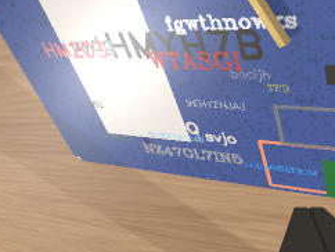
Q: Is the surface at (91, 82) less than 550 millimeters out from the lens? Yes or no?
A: yes
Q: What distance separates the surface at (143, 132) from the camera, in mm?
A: Somewhere near 427 millimeters.
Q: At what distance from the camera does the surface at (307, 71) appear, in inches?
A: It's roughly 12.0 inches from the lens.
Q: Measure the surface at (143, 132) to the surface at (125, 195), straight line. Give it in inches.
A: The distance is about 4.7 inches.
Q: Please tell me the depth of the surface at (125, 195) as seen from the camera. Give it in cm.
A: About 52.1 centimeters from the camera.
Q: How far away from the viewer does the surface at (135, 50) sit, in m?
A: 0.362 meters, roughly.
